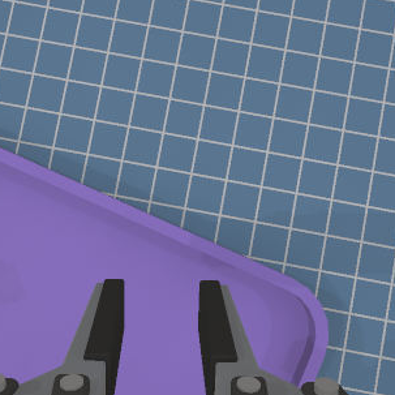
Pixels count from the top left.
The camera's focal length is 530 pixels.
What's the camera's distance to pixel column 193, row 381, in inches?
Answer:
8.1 inches
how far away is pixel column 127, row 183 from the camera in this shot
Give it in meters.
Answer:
0.210 meters
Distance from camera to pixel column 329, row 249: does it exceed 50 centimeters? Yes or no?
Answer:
no
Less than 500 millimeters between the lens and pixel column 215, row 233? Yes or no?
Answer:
yes
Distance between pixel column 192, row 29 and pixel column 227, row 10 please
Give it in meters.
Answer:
0.016 meters
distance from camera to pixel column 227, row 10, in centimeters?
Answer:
21.4 centimeters
